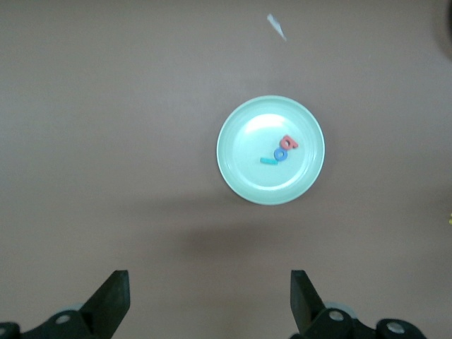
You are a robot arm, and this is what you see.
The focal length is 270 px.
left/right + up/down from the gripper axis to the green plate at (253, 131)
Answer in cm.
5.6 centimetres right, 10.9 centimetres up.
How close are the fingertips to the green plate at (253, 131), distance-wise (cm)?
38.1 centimetres.
